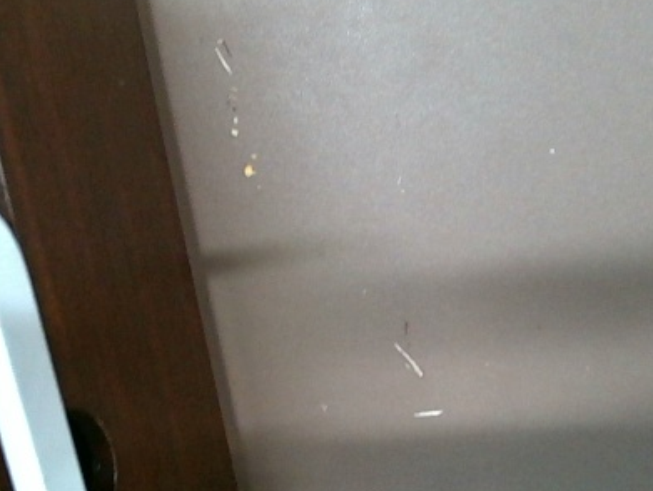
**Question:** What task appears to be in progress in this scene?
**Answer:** Unclear; possibly inspecting or cleaning a surface

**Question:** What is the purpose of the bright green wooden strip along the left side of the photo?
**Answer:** The wooden strip on the left is dark brown rather than bright green, and its purpose cannot be determined from the photo.

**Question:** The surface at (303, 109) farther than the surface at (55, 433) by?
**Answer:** My estimate is 131 millimeters.

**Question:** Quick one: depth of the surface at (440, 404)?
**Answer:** 263 millimeters or so.

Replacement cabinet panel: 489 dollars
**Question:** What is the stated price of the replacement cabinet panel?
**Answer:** The stated price of the replacement cabinet panel is 489 dollars.

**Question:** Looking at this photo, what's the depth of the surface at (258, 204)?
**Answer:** About 268 millimeters.

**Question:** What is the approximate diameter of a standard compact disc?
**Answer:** A standard compact disc is approximately 12 centimetres in diameter.

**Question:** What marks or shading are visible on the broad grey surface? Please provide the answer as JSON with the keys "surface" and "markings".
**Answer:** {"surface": "grey", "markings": ["small scattered pale slivers and specks", "soft dark shadow bands"]}

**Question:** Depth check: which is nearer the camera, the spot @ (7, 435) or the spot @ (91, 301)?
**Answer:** The spot @ (7, 435).

